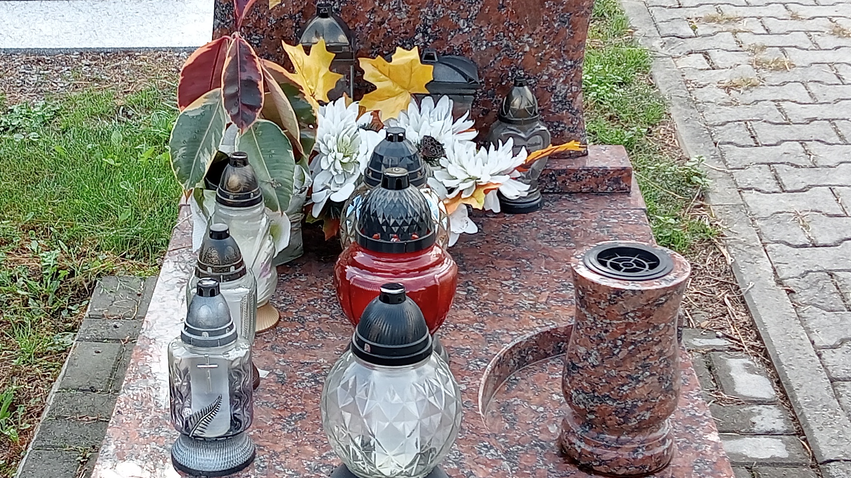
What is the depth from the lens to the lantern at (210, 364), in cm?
204.6
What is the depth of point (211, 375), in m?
1.990
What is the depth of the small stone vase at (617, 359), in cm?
209.2
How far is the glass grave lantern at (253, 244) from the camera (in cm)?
237.0
